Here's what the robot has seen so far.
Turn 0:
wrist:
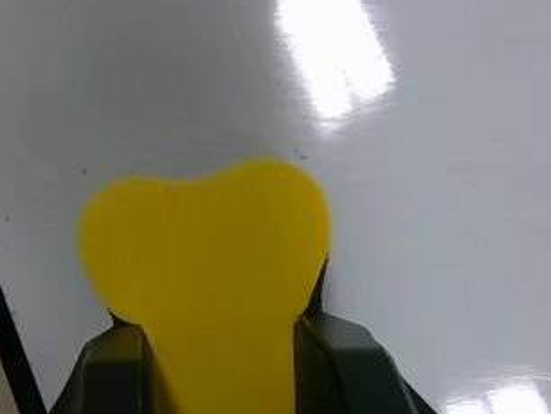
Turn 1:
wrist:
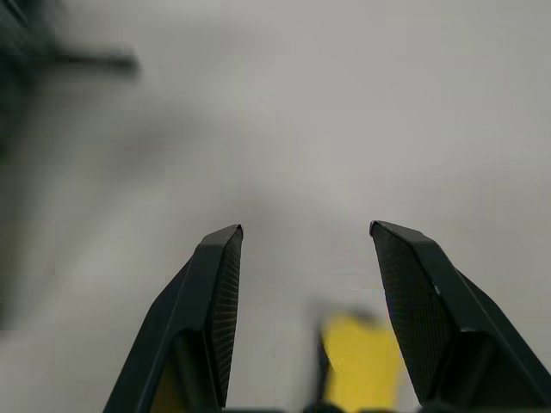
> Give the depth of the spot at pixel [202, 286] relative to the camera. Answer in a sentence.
The camera sees the spot at pixel [202, 286] at a depth of 6.8 cm.
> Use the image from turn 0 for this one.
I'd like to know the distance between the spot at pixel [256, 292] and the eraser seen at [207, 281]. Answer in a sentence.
The distance of the spot at pixel [256, 292] from the eraser seen at [207, 281] is about 0.6 cm.
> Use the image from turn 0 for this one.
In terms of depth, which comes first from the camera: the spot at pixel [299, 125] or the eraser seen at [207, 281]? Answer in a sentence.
Comparing the spot at pixel [299, 125] with the eraser seen at [207, 281], the nearer to the camera is the eraser seen at [207, 281].
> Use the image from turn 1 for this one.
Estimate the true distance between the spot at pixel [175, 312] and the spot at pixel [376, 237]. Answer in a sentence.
The distance separating the spot at pixel [175, 312] and the spot at pixel [376, 237] is roughly 6.4 cm.
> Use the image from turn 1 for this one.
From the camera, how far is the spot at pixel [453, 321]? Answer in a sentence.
From the lens, the spot at pixel [453, 321] is about 6.1 cm away.
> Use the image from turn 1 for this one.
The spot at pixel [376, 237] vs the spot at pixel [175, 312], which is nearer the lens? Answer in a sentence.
From the camera's viewpoint, the closer of the spot at pixel [376, 237] and the spot at pixel [175, 312] is the spot at pixel [175, 312].
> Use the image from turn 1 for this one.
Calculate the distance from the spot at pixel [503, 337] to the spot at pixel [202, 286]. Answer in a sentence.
The spot at pixel [202, 286] lies at a distance from the spot at pixel [503, 337] of about 5.6 cm.
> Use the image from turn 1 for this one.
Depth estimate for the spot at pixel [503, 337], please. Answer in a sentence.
The distance from the camera to the spot at pixel [503, 337] is 5.9 cm.
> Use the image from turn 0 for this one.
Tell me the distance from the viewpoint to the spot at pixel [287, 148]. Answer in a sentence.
The spot at pixel [287, 148] is at a depth of 12.9 cm.
